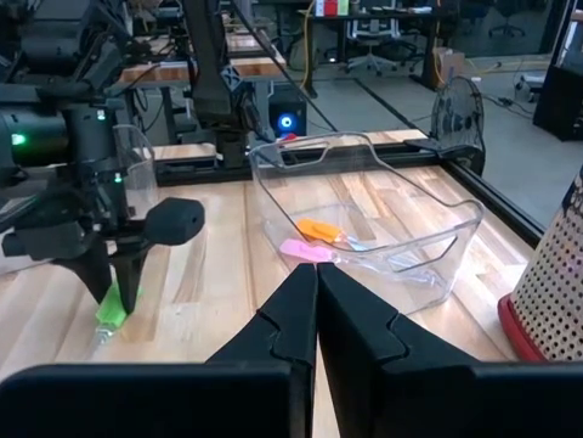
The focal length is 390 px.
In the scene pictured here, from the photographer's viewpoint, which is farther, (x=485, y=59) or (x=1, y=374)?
(x=485, y=59)

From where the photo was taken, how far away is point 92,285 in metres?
0.375

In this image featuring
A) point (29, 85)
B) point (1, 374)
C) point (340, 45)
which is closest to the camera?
point (29, 85)

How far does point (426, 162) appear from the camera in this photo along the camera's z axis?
2.289 feet

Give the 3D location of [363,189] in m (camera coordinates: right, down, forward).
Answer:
(0.115, -0.047, 0.631)

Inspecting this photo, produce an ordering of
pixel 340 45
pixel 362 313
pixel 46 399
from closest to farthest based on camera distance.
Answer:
pixel 46 399 < pixel 362 313 < pixel 340 45

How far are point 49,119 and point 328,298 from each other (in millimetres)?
301

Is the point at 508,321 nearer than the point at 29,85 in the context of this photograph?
No

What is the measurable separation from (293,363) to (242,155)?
0.616 m

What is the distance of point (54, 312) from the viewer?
406 mm

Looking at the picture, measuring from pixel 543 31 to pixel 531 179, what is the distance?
3192 millimetres

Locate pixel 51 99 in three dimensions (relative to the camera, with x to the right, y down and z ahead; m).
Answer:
(-0.185, -0.092, 0.300)

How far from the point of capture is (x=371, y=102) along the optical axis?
3800 millimetres

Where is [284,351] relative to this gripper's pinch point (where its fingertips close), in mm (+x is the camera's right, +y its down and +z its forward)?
(-10, 2, -48)

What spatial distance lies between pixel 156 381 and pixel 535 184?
2.807m

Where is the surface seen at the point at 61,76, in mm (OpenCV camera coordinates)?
(-183, -114, 310)

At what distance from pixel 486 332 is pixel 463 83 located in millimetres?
2417

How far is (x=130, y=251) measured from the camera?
356mm

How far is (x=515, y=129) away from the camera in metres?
3.268

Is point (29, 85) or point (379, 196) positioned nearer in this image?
point (29, 85)

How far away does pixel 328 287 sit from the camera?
8.8 centimetres

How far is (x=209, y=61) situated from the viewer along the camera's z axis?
0.544m

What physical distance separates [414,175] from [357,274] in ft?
0.951

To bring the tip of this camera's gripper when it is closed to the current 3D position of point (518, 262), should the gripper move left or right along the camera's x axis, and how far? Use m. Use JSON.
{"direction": "right", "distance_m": 0.257}

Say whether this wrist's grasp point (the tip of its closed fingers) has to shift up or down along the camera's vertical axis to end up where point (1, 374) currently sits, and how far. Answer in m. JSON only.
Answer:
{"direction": "down", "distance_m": 0.118}

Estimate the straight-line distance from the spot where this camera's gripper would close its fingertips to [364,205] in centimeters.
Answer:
49.1

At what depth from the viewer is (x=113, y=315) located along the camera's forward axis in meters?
0.376
